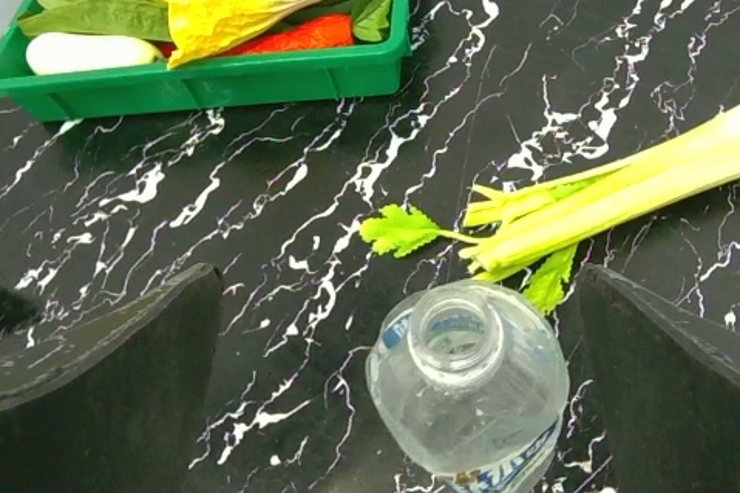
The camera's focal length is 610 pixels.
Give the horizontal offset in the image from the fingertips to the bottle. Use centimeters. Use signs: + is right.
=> 2.0
